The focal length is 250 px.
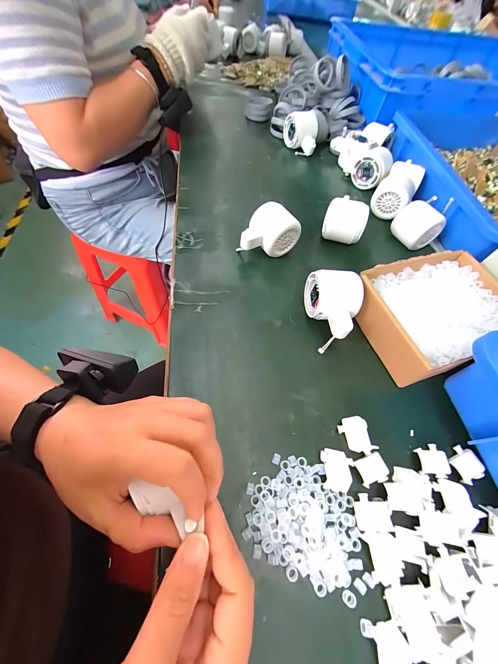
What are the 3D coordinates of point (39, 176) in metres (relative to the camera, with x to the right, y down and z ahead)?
(-0.465, -0.345, 0.565)

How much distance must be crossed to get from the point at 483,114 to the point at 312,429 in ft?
2.538

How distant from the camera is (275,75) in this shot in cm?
75.2

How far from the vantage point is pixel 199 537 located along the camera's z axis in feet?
0.506

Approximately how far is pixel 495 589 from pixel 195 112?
84.3 cm

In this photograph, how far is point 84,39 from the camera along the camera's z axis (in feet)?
1.285

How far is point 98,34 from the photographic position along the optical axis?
0.376m

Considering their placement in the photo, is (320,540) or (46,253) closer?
(320,540)

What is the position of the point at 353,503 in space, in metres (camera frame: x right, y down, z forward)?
(0.092, 0.151, 0.224)

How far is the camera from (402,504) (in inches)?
8.78

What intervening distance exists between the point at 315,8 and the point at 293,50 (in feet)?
1.911

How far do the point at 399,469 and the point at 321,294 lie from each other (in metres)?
0.189

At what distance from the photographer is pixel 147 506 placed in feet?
0.550

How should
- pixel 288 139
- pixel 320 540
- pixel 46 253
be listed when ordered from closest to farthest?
pixel 320 540 < pixel 288 139 < pixel 46 253

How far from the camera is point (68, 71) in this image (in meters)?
0.366

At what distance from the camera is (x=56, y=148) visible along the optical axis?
42.5 cm

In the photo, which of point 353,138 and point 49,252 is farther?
point 49,252

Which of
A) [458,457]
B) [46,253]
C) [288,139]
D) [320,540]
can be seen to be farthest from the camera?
[46,253]

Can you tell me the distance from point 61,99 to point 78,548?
60.7 cm

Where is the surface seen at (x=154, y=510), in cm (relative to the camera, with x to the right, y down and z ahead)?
(-6.3, 11.9, 16.9)

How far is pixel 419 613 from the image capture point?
0.186m

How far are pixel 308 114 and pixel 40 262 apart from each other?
1.463m

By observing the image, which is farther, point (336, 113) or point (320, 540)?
point (336, 113)
